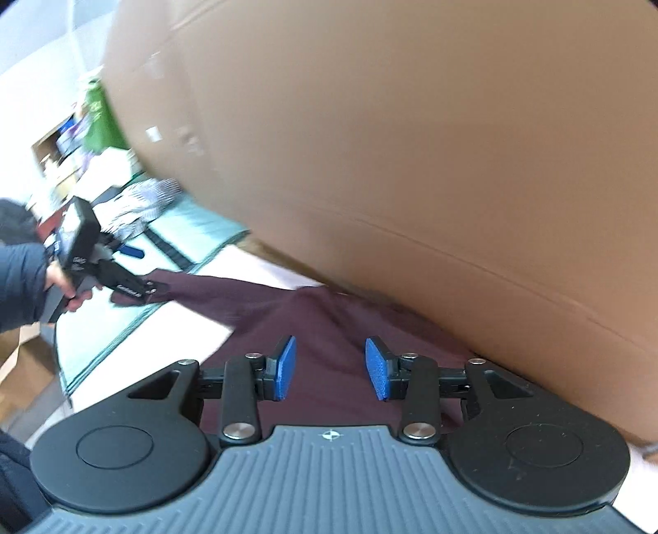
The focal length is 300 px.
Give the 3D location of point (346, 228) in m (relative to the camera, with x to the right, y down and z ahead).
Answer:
(0.015, -0.046, 0.319)

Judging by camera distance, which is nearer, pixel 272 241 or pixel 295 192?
pixel 295 192

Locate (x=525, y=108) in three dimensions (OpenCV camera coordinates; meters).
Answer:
(0.101, -0.085, 0.120)

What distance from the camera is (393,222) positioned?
0.260m

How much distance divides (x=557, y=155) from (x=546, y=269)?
0.082 metres

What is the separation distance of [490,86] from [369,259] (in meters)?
0.225

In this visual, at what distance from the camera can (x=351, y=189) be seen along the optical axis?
0.269m

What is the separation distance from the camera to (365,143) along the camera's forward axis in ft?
0.718

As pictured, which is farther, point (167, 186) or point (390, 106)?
point (167, 186)

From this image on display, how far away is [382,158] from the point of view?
0.716 feet

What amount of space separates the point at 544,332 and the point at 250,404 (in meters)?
0.242

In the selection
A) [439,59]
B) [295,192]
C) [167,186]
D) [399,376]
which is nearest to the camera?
[399,376]

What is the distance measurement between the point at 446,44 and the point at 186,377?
0.629 ft

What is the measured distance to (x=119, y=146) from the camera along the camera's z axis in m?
1.049

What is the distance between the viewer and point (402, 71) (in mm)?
156

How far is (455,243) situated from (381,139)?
0.314 feet

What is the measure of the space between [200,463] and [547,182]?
0.193 m

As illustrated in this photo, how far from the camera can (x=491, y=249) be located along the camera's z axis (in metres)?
0.201

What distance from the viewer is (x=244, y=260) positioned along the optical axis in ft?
1.851

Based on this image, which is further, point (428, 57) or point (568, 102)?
point (428, 57)

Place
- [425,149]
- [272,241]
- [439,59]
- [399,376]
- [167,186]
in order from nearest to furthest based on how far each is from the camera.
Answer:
1. [399,376]
2. [439,59]
3. [425,149]
4. [272,241]
5. [167,186]

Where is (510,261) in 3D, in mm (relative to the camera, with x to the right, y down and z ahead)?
(128, -8, 194)

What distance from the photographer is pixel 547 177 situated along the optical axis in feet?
0.444
